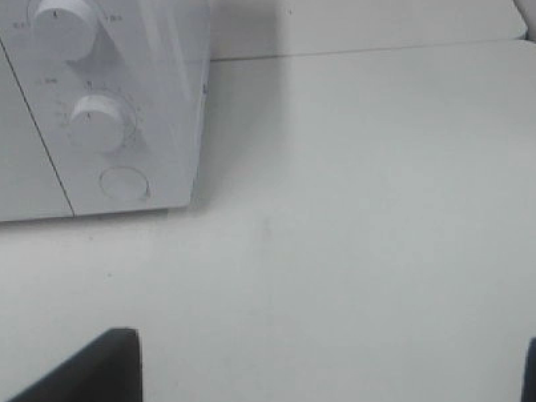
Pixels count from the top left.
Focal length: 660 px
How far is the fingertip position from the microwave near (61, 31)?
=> The gap between the jaw tips and the microwave near (61, 31) is about 14.0 inches.
